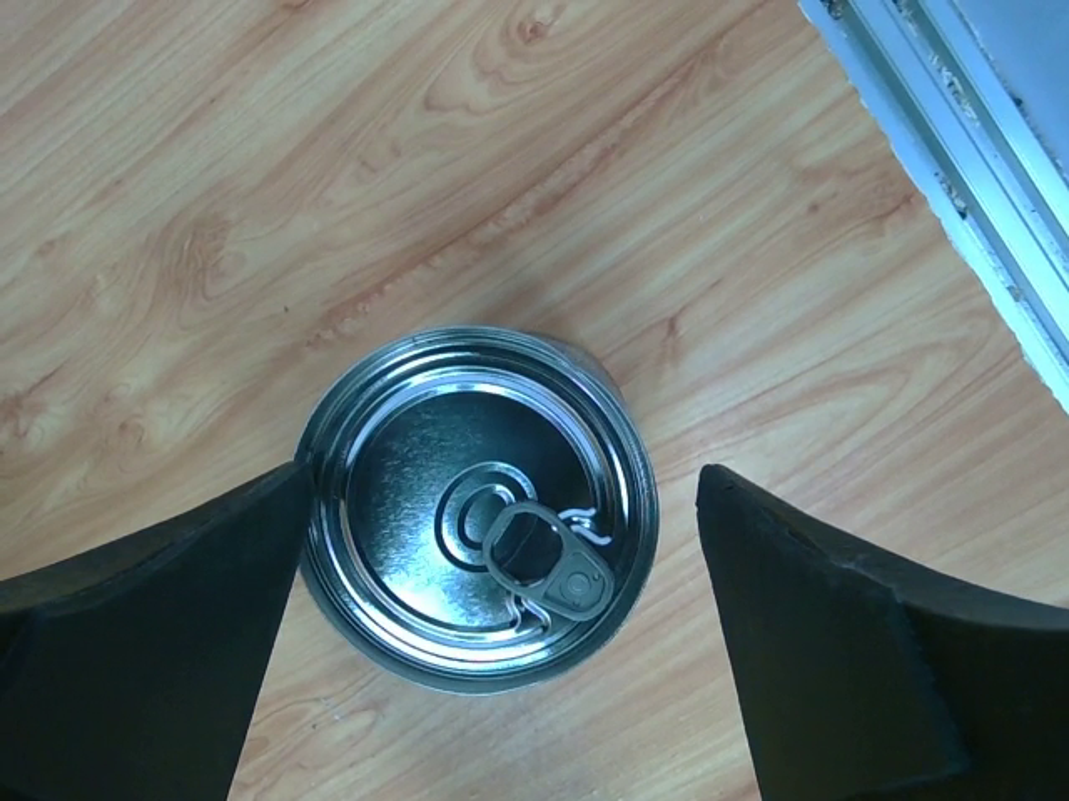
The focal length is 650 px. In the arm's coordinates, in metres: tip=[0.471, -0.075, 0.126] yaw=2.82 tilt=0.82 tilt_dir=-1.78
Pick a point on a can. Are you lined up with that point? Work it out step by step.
Can: pixel (480, 549)
Spot straight below the gripper: (501, 481)
Gap right in the picture ≈ -0.004 m
Gap up in the picture ≈ -0.014 m
Picture right, in the arm's axes = (cos(yaw), sin(yaw)) = (cos(2.82), sin(2.82)) = (-0.949, 0.316)
Picture up, in the arm's axes = (-sin(yaw), cos(yaw)) = (-0.316, -0.949)
Move = gap right * picture right + gap up * picture up = -0.004 * (-0.949, 0.316) + (-0.014) * (-0.316, -0.949) = (0.008, 0.012) m
Goal = tip + move = (0.471, -0.075) + (0.008, 0.012) = (0.479, -0.063) m
Distance to move = sqrt(0.008^2 + 0.012^2) = 0.014 m
Lined up (within 0.02 m)? 0.014 < 0.02, so yes
